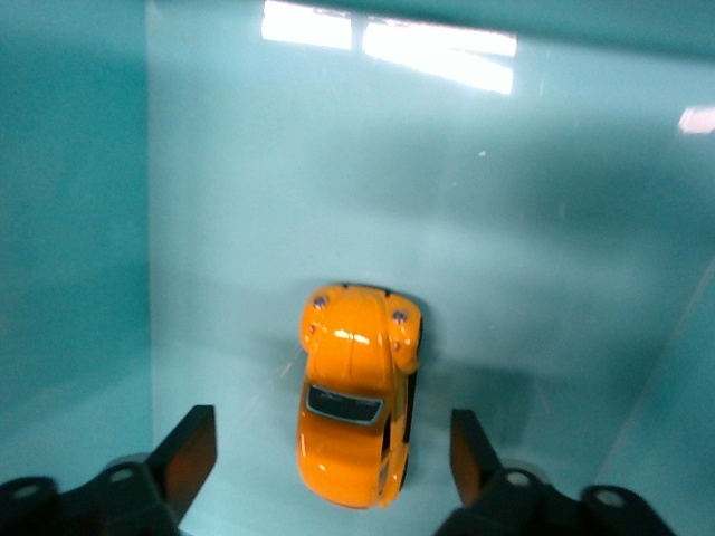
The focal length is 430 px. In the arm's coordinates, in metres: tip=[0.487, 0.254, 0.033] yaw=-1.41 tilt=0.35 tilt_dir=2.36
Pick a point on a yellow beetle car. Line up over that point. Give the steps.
Yellow beetle car: at (354, 407)
Going straight down, the gripper lands at: (333, 436)
Gap right in the image ~ 0.008 m
Gap up in the image ~ 0.014 m
Image right, in the arm's axes = (cos(yaw), sin(yaw)) = (cos(-1.41), sin(-1.41)) = (0.160, -0.987)
Image up, in the arm's axes = (-sin(yaw), cos(yaw)) = (0.987, 0.160)
Move = gap right * image right + gap up * image up = 0.008 * (0.160, -0.987) + 0.014 * (0.987, 0.160) = (0.015, -0.006) m
New position = tip + move = (0.487, 0.254) + (0.015, -0.006) = (0.502, 0.248) m
Length of the move = sqrt(0.015**2 + (-0.006)**2) = 0.016 m
Lined up already (within 0.02 m)? 0.016 < 0.02, so yes
